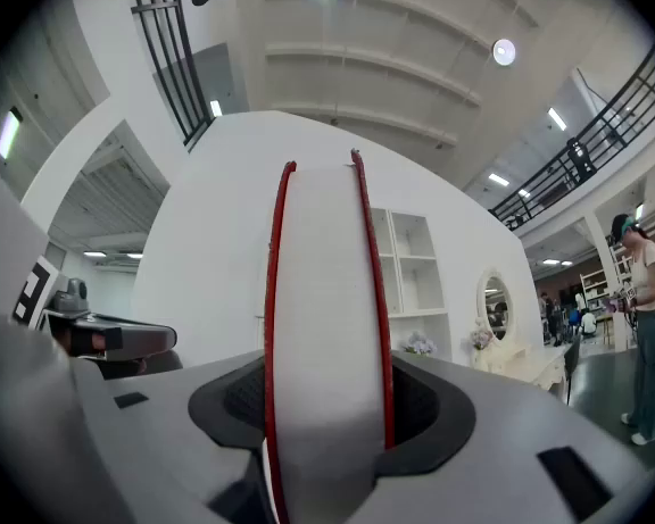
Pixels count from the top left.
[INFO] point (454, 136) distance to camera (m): 3.37
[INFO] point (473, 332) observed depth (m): 1.00
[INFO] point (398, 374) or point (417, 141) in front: point (398, 374)
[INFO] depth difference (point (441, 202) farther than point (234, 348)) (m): 0.71
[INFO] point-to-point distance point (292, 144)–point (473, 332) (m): 2.25
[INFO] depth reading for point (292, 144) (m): 1.45
